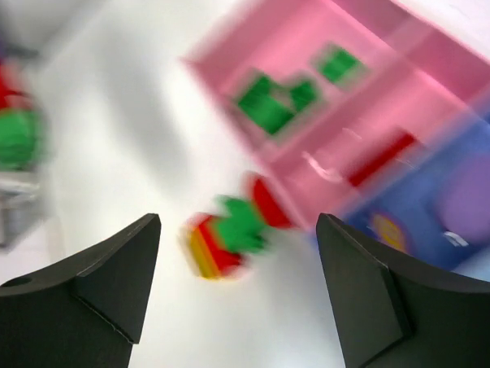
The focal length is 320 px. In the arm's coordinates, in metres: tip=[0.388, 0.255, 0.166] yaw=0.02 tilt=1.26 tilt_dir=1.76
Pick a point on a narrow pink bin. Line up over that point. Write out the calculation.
Narrow pink bin: at (422, 81)
Spot straight below the gripper: (325, 258)
Error right in the picture ≈ 0.107 m
Error up in the picture ≈ 0.150 m
Picture right, in the arm's axes = (cos(yaw), sin(yaw)) = (cos(0.02), sin(0.02)) = (1.000, 0.020)
Picture up, in the arm's axes = (-sin(yaw), cos(yaw)) = (-0.020, 1.000)
Move = error right × picture right + error up × picture up = 0.107 × (1.000, 0.020) + 0.150 × (-0.020, 1.000) = (0.104, 0.152) m
Goal = tip + move = (0.388, 0.255) + (0.104, 0.152) = (0.492, 0.407) m
Distance to move = √(0.104² + 0.152²) = 0.184 m
Already lined up (within 0.02 m)? 0.184 ≥ 0.02, so no
